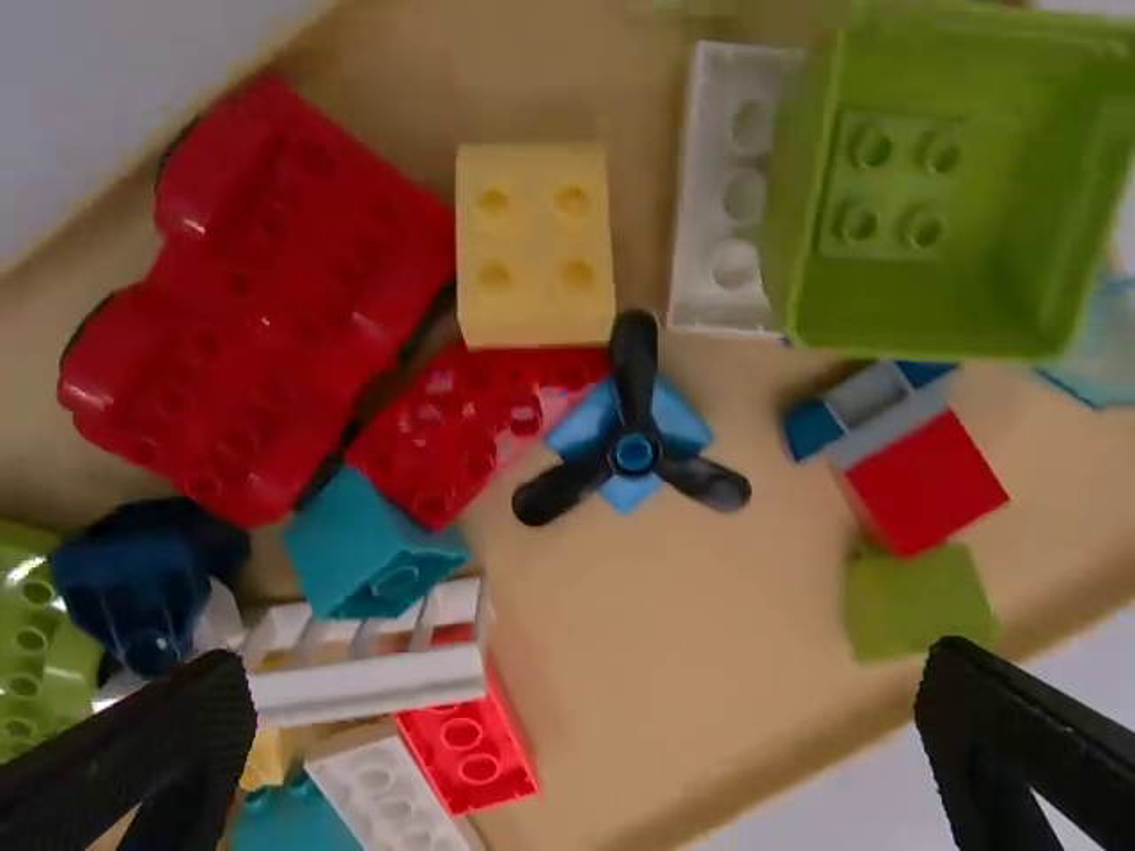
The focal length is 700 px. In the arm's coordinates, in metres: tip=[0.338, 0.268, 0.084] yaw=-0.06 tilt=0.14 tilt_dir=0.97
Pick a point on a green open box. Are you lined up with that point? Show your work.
Green open box: pixel (1082, 197)
Where the gripper would land: (561, 460)
Offset right in the picture: about 0.105 m
Offset up in the picture: about 0.062 m
Picture right, in the arm's axes = (cos(yaw), sin(yaw)) = (cos(-0.06), sin(-0.06)) = (0.998, -0.060)
Picture up, in the arm's axes = (-sin(yaw), cos(yaw)) = (0.060, 0.998)
Move = offset right * picture right + offset up * picture up = 0.105 * (0.998, -0.060) + 0.062 * (0.060, 0.998) = (0.109, 0.056) m
Goal = tip + move = (0.338, 0.268) + (0.109, 0.056) = (0.447, 0.324) m
Length of the move = sqrt(0.109^2 + 0.056^2) = 0.123 m
Lined up (within 0.02 m)? 0.123 >= 0.02, so no
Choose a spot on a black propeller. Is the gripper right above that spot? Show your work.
Black propeller: pixel (634, 445)
Where the gripper would land: (561, 460)
Offset right in the picture: about 0.018 m
Offset up in the picture: about 0.004 m
Picture right, in the arm's axes = (cos(yaw), sin(yaw)) = (cos(-0.06), sin(-0.06)) = (0.998, -0.060)
Picture up, in the arm's axes = (-sin(yaw), cos(yaw)) = (0.060, 0.998)
Move = offset right * picture right + offset up * picture up = 0.018 * (0.998, -0.060) + 0.004 * (0.060, 0.998) = (0.018, 0.003) m
Goal = tip + move = (0.338, 0.268) + (0.018, 0.003) = (0.356, 0.271) m
Length of the move = sqrt(0.018^2 + 0.003^2) = 0.018 m
Lined up (within 0.02 m)? 0.018 < 0.02, so yes
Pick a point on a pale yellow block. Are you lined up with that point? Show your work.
Pale yellow block: pixel (534, 245)
Where the gripper would land: (561, 460)
Offset right in the picture: about -0.005 m
Offset up in the picture: about 0.053 m
Picture right, in the arm's axes = (cos(yaw), sin(yaw)) = (cos(-0.06), sin(-0.06)) = (0.998, -0.060)
Picture up, in the arm's axes = (-sin(yaw), cos(yaw)) = (0.060, 0.998)
Move = offset right * picture right + offset up * picture up = -0.005 * (0.998, -0.060) + 0.053 * (0.060, 0.998) = (-0.002, 0.053) m
Goal = tip + move = (0.338, 0.268) + (-0.002, 0.053) = (0.336, 0.321) m
Length of the move = sqrt((-0.002)^2 + 0.053^2) = 0.053 m
Lined up (within 0.02 m)? 0.053 >= 0.02, so no
